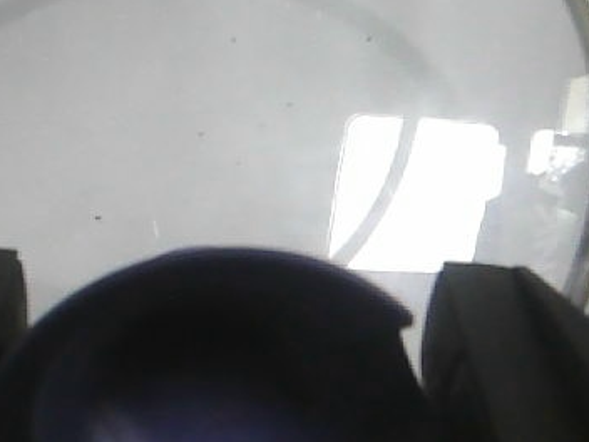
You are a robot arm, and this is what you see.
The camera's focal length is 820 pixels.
Prompt: how far away is the point at (x=215, y=223) from the camera in this shot
A rough figure will do.
Response: ~20 centimeters

Prompt: Checking: how far is the point at (x=57, y=436) from my camera right now? A rough figure will do.
Response: ~10 centimeters

Prompt: Estimate the distance that separates the point at (x=241, y=427) and the point at (x=548, y=345). A rough figure will do.
Response: ~4 centimeters

